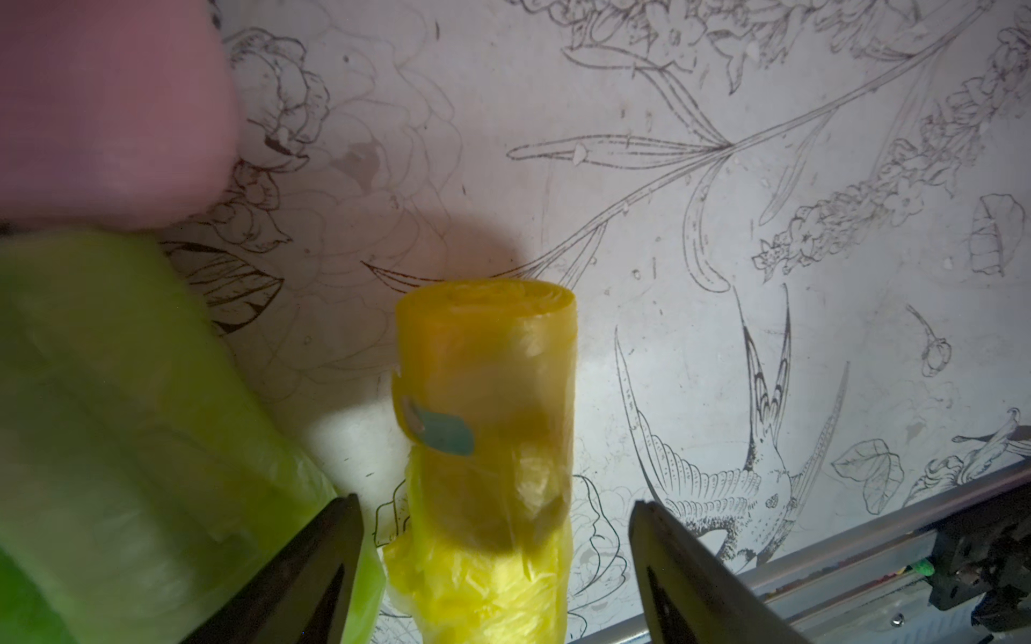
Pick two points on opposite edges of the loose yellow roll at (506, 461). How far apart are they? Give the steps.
True span ≈ 4.5 cm
Endpoints: (408, 460), (572, 463)
Span in pixels = √((572 - 408)² + (463 - 460)²) = 164 px
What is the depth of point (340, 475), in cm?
13.3
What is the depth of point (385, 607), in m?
0.154
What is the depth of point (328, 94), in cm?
10.1
